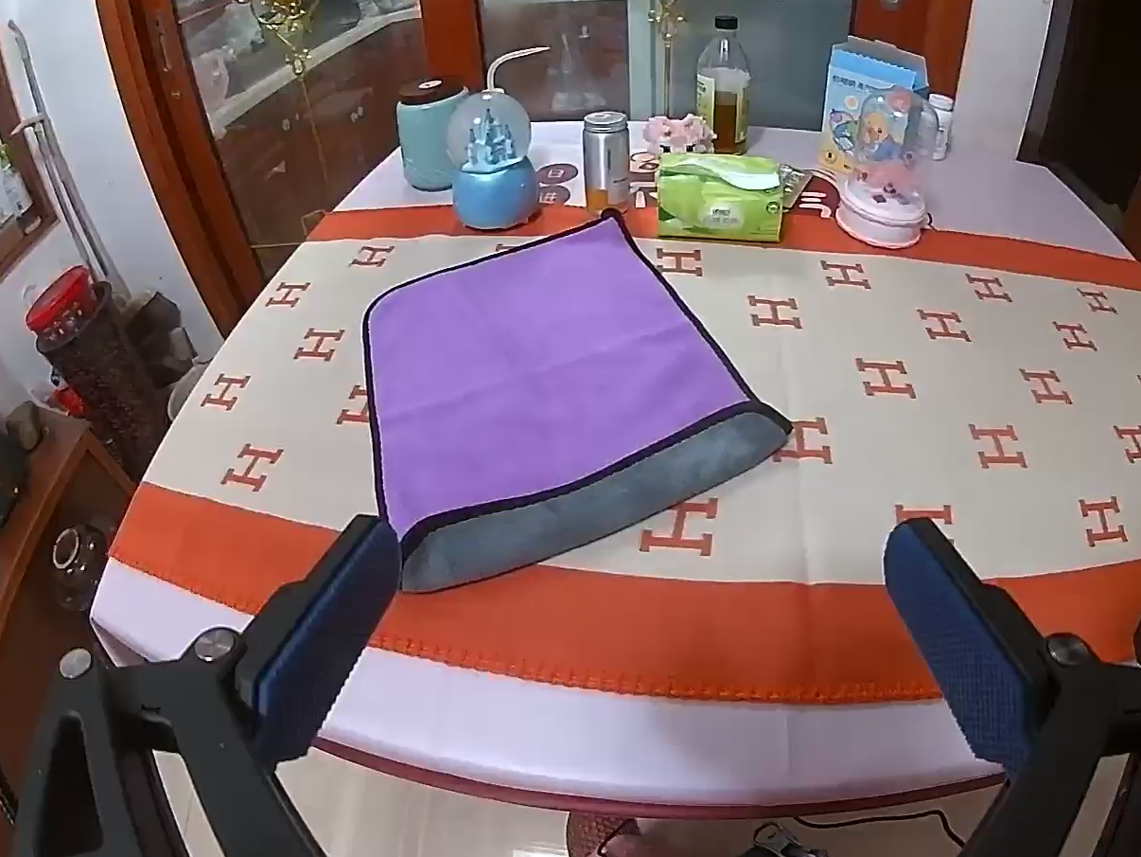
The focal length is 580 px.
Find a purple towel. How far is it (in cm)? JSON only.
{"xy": [547, 396], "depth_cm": 45.4}
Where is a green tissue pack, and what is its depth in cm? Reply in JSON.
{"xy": [705, 195], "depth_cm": 58.8}
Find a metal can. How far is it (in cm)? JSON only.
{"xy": [605, 132], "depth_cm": 60.3}
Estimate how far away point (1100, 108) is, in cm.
214.9
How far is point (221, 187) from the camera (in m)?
1.06
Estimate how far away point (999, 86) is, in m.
0.78
